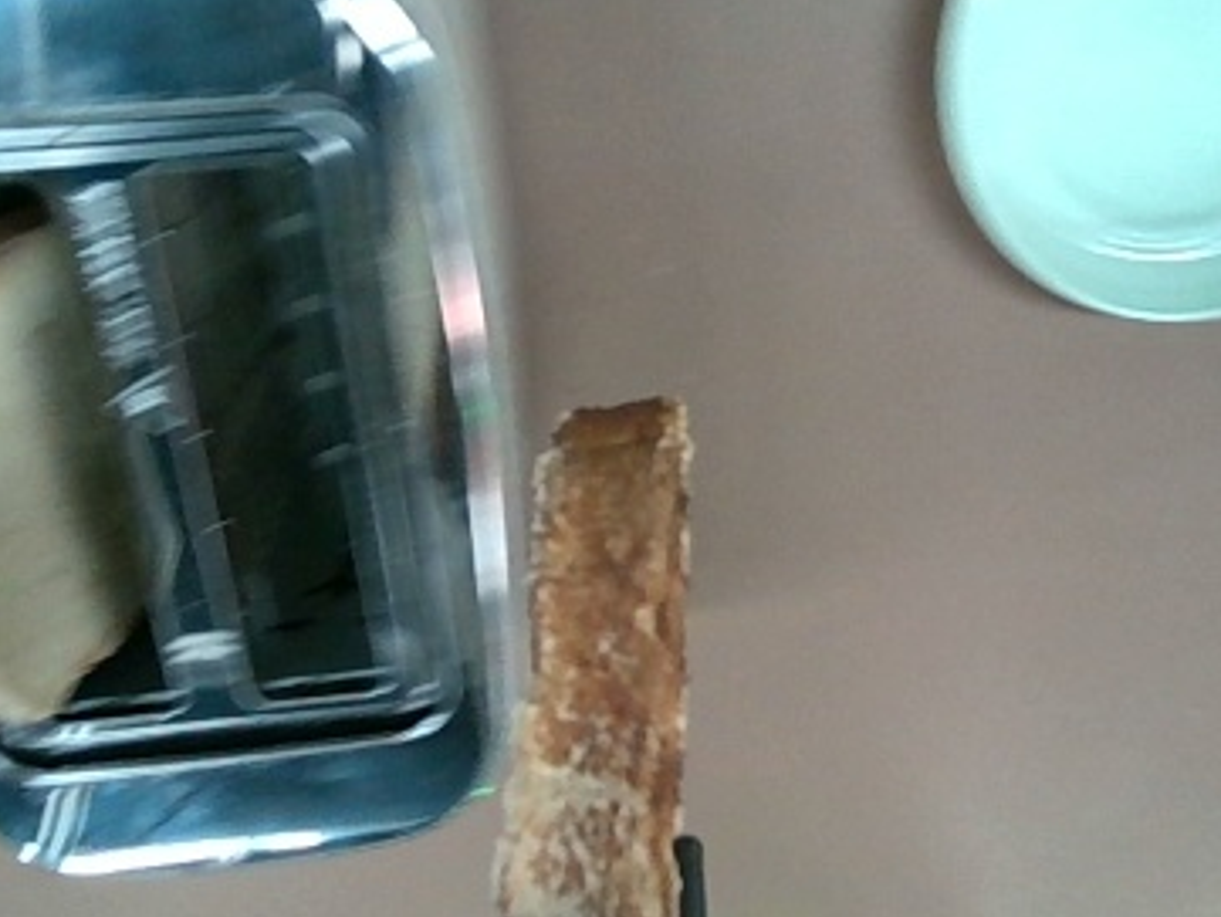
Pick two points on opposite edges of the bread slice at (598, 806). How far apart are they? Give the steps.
Physical span ≈ 1.7 cm
Opposite edges: (504, 802), (677, 810)
Apparent span = sqrt((677 - 504)^2 + (810 - 802)^2) = 173 px
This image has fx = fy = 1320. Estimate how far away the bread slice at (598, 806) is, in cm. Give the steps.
Depth = focal length * physical span / apparent span = 1320 * 1.7 / 173 = 13.0 cm
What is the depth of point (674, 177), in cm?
47.5
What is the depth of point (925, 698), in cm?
58.4
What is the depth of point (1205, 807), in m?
0.630
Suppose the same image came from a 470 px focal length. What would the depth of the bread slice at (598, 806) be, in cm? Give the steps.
Depth = focal length * physical span / apparent span = 470 * 1.7 / 173 = 4.6 cm
